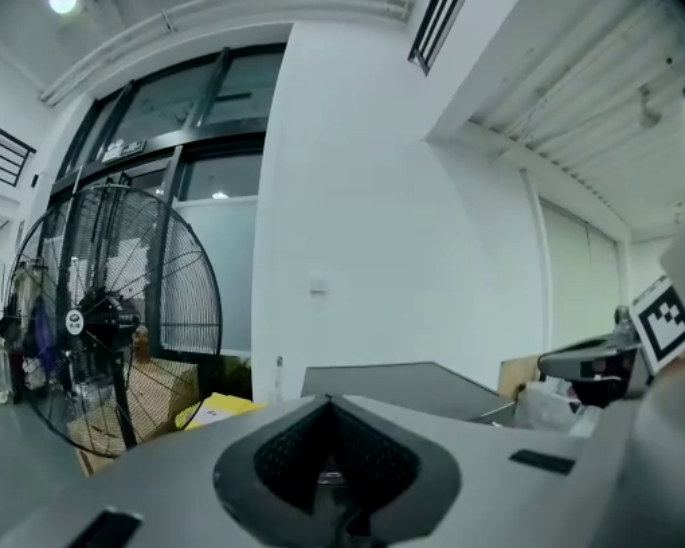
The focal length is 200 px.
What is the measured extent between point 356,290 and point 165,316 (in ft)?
5.124

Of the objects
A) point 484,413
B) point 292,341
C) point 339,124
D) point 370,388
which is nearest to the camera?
point 484,413

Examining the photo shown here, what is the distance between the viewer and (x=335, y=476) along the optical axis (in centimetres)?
31.6

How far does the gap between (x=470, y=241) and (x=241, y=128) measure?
82.70 inches

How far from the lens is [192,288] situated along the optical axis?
54.15 inches

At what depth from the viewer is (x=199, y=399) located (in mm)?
1032

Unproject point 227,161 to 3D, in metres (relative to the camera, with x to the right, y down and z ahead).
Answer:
(-1.066, -1.099, 1.660)

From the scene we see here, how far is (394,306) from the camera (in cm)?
118.1

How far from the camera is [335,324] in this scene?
1123 millimetres

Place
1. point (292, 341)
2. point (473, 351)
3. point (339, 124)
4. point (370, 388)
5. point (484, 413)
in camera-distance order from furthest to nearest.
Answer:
point (339, 124) > point (473, 351) > point (292, 341) > point (370, 388) > point (484, 413)

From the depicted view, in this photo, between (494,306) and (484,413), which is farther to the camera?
(494,306)

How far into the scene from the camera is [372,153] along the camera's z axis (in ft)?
4.359

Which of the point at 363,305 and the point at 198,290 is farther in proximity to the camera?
the point at 198,290

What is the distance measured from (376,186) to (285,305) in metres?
0.950

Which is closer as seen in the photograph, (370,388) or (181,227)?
(370,388)

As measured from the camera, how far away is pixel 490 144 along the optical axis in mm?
1473

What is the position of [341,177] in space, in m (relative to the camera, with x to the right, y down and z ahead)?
(0.001, -0.623, 1.268)

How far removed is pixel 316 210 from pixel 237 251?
726 mm

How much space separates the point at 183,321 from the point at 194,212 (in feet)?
3.045

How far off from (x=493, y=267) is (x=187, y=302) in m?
2.360

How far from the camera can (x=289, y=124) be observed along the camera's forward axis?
1.296m

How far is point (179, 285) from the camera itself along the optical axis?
53.63 inches

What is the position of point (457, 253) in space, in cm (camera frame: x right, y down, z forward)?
(77.4, -15.1, 129.4)
